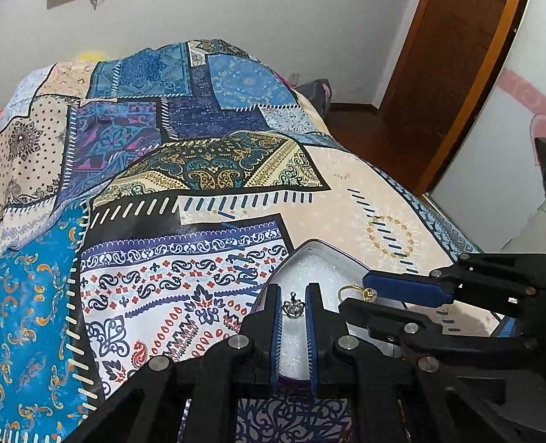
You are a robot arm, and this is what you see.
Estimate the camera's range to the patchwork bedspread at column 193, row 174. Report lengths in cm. 22.2cm
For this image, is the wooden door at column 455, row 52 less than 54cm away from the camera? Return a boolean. false
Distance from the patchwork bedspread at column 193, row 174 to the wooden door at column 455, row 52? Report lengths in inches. 74.3in
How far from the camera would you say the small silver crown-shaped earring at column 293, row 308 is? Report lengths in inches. 6.1in
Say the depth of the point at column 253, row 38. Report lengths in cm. 119.7cm
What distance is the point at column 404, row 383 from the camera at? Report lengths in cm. 6.0cm
